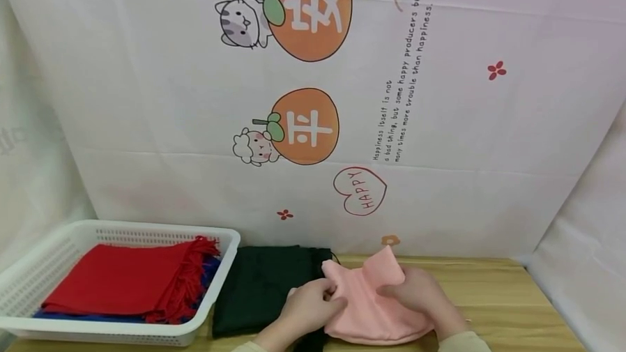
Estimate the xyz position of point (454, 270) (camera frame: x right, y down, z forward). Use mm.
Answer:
(334, 248, 741)

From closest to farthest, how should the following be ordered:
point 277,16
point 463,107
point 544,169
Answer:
point 277,16, point 463,107, point 544,169

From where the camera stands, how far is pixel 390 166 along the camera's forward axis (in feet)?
2.127

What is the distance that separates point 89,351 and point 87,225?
28.2cm

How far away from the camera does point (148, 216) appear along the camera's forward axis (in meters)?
0.752

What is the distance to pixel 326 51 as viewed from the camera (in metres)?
0.537

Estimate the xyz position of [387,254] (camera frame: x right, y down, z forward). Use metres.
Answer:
(0.149, 0.176, 0.648)

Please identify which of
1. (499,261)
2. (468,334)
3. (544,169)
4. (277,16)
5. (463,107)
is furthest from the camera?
(499,261)

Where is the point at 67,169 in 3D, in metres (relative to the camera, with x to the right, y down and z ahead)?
(-0.466, -0.013, 0.684)

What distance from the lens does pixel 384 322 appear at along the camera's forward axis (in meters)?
0.583

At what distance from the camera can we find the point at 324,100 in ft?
1.913

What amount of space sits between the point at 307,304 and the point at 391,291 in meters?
0.160

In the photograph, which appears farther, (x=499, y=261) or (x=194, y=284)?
(x=499, y=261)

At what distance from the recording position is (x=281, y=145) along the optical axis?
0.630 metres

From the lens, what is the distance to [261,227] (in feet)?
2.494

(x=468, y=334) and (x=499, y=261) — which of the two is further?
(x=499, y=261)

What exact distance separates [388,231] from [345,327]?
266 mm

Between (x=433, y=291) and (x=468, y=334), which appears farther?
(x=433, y=291)

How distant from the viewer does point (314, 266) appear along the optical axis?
0.720 m

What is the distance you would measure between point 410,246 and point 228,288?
421 mm

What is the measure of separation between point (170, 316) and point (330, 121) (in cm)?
45.1

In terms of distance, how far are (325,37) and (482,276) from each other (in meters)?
0.659

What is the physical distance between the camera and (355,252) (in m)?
0.802
